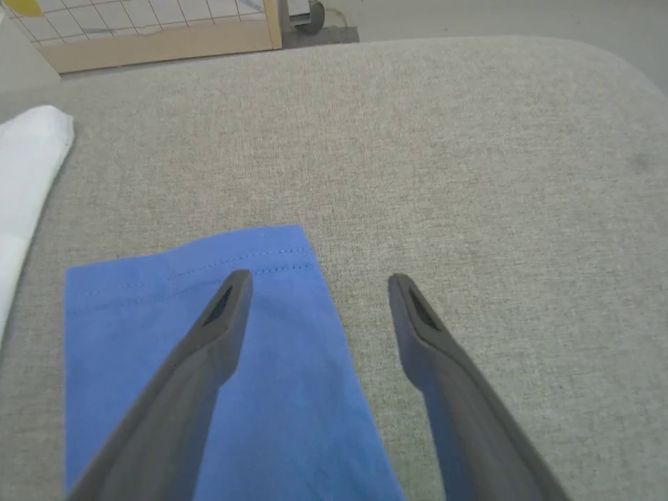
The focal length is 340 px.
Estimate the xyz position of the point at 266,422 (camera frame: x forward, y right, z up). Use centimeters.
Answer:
(11.5, -2.3, -5.9)

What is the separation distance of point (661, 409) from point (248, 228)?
173 millimetres

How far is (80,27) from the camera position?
577mm

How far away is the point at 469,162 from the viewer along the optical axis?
168 mm

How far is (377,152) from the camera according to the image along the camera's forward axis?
0.553 ft

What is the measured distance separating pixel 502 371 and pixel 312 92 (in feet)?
0.528

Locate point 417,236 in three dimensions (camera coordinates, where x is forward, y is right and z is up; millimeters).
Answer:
(151, 36, 6)

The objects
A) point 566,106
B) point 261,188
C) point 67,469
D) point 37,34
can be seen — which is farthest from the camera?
point 37,34

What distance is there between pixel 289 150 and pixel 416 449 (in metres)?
0.136

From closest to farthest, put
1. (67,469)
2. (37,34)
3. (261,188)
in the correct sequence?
(67,469), (261,188), (37,34)

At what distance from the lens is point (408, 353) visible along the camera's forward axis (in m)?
0.095

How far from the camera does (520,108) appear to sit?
0.185 meters

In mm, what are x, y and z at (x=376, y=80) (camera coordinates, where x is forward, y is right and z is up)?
(193, 23, 95)

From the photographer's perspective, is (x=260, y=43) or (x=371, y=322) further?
(x=260, y=43)

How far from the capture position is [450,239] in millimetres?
151

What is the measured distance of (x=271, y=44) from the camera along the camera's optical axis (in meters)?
0.665

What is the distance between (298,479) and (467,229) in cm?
11.7

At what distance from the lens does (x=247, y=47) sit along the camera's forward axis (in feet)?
2.183

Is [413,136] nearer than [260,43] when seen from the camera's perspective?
Yes

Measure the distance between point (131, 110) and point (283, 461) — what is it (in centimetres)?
18.8

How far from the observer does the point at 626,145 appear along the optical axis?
181 mm

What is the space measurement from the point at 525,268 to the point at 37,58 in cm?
88.9

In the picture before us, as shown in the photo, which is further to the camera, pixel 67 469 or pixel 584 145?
pixel 584 145
